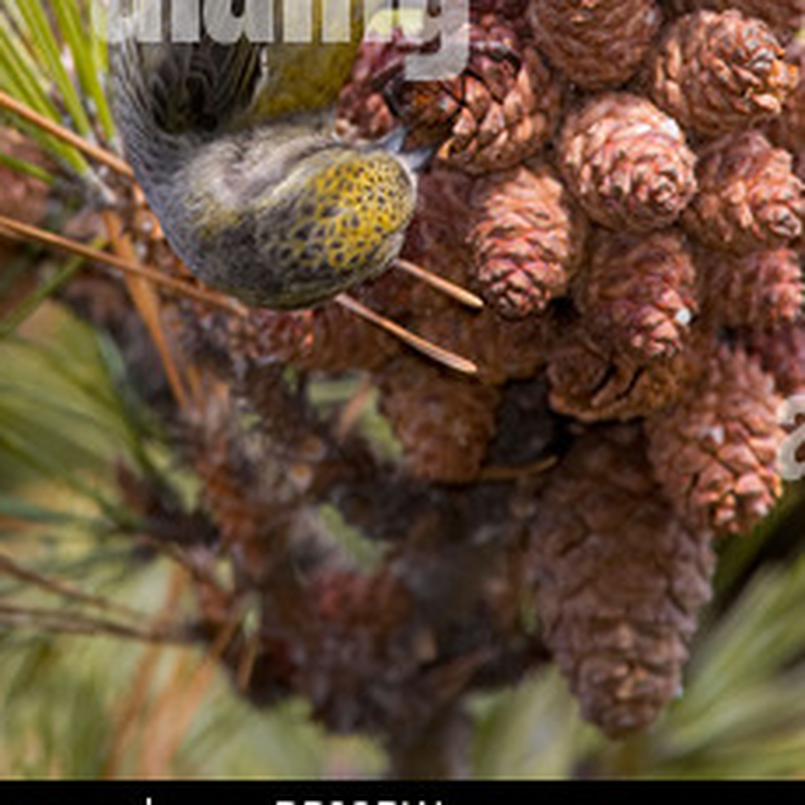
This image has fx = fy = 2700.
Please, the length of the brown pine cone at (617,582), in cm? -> 4.4 centimetres.
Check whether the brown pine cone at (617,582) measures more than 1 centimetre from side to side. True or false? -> True.
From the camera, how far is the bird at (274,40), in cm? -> 46.9 centimetres.
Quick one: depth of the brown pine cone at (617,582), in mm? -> 391 millimetres.
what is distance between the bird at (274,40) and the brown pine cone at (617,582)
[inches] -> 4.8 inches.
